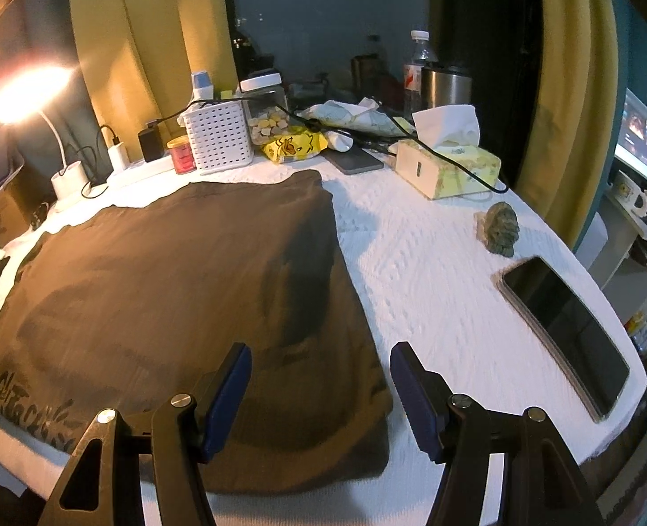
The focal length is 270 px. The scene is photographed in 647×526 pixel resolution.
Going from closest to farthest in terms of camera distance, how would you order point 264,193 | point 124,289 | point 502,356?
point 502,356, point 124,289, point 264,193

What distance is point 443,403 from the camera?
7.1 centimetres

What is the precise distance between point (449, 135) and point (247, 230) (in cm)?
26.6

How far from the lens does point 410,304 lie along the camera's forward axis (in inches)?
7.94

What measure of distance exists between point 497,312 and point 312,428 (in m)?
0.166

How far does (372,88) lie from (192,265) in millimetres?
681

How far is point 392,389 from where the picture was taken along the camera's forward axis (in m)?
0.154

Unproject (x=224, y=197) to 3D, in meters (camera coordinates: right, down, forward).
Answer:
(-0.125, -0.084, 0.326)

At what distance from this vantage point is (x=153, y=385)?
0.154 metres

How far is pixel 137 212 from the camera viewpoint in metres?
0.332

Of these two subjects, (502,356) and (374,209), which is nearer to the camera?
(502,356)

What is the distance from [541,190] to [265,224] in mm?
548

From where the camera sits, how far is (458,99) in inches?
13.02

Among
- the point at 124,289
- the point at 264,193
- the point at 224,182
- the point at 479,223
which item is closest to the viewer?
the point at 124,289

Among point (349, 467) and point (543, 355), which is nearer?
point (349, 467)

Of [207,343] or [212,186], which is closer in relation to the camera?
[207,343]

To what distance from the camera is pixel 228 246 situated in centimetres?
25.2

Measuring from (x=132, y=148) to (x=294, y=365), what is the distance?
0.569 meters

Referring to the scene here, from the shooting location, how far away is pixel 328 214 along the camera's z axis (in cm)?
26.3

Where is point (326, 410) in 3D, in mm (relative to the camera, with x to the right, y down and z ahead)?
(2, 85, 142)

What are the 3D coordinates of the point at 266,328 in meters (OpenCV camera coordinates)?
(-0.039, 0.046, 0.184)

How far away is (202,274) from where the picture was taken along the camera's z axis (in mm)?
232

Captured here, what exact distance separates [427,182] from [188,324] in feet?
0.959
